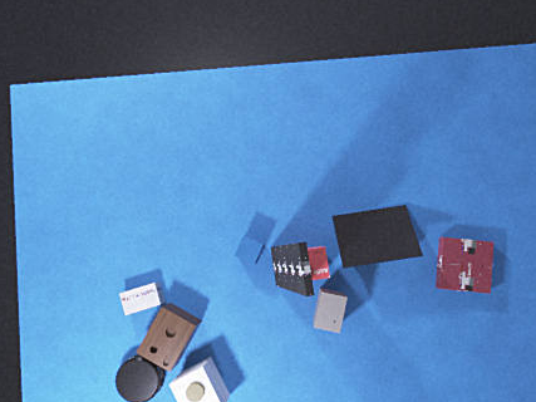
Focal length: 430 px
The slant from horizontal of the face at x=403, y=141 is 0 deg.
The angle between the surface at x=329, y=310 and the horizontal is 0 deg.
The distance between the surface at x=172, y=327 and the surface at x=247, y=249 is 19.6 cm.
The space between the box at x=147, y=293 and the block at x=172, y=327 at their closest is 0.9 cm.
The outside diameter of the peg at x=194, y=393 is 3.3 cm.
